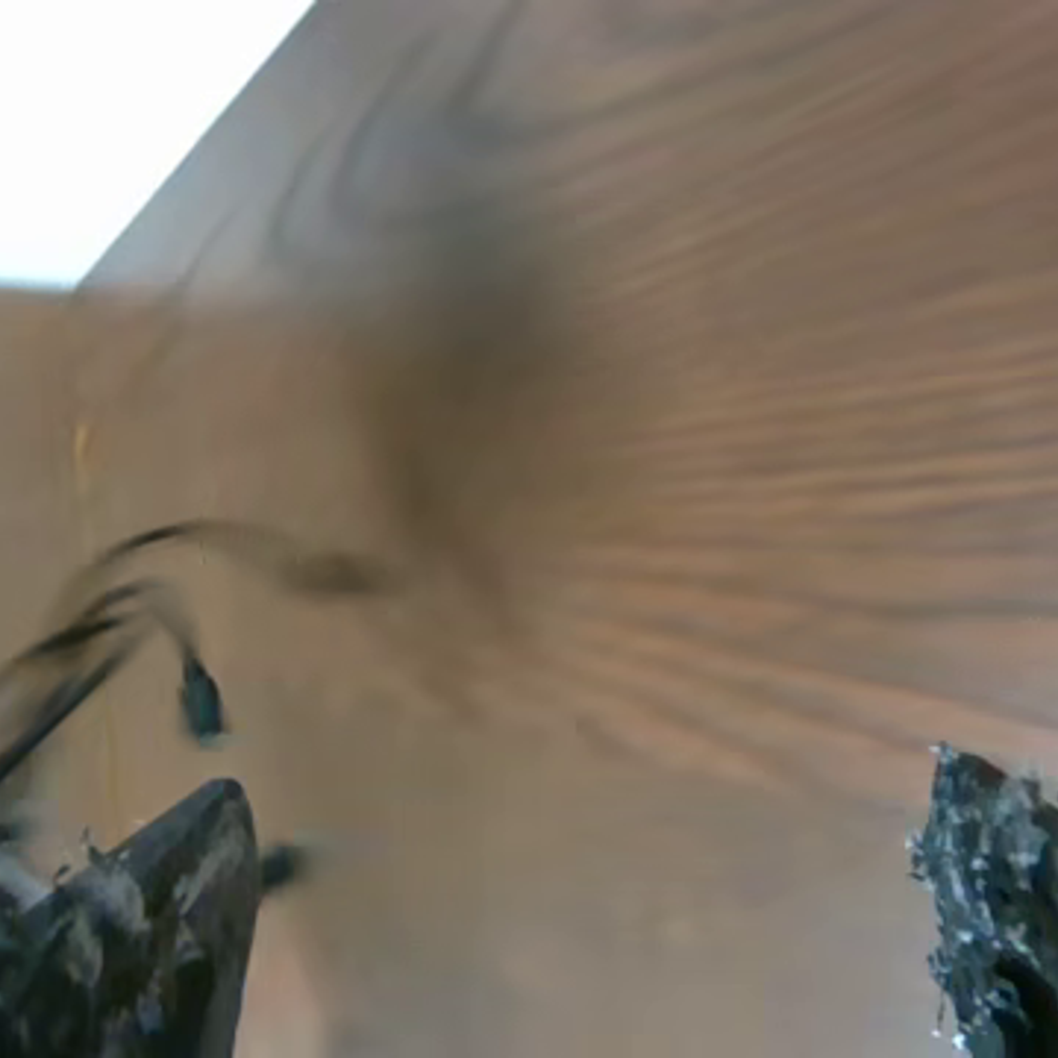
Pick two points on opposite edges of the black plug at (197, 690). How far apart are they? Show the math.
Physical size ~ 6.7 cm
Opposite edges: (190, 656), (210, 745)
Size in the image = sqrt((210 - 190)**2 + (745 - 656)**2) = 91 px
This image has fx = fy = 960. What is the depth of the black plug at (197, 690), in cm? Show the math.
Depth = focal length * physical size / size in the image = 960 * 6.7 / 91 = 70.7 cm
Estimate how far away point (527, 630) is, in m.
0.367
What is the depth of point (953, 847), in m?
0.086
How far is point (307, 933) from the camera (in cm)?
57.1
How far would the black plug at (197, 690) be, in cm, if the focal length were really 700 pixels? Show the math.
Depth = focal length * physical size / size in the image = 700 * 6.7 / 91 = 51.5 cm
